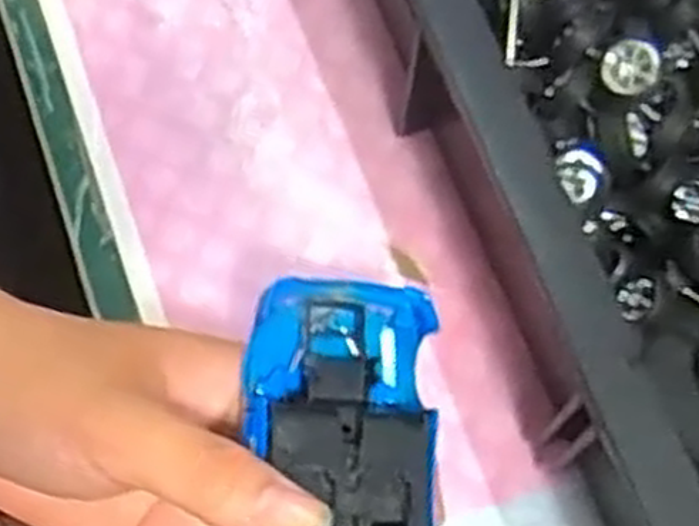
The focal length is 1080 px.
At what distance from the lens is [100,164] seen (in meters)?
0.395

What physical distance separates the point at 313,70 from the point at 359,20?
0.090 feet

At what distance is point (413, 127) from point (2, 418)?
188 millimetres

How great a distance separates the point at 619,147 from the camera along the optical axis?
0.348 meters

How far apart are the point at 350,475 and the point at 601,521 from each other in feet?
0.363

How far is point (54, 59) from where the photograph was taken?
0.412m

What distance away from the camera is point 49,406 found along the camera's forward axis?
0.279 meters

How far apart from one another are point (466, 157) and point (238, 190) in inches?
3.26

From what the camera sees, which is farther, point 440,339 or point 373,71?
point 373,71

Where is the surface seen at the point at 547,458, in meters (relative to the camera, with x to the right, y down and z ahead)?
(0.066, 0.066, 0.367)

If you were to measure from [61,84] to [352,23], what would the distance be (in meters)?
0.114

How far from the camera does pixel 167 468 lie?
0.268 metres

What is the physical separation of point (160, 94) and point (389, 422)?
6.79 inches

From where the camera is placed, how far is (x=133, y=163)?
0.395 metres

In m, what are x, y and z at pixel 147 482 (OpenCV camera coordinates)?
(-0.052, 0.056, 0.271)

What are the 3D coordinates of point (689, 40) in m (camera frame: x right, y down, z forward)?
(0.107, -0.070, 0.360)

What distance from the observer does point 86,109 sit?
15.89 inches

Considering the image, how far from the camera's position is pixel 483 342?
1.244ft

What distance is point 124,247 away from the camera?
14.97 inches
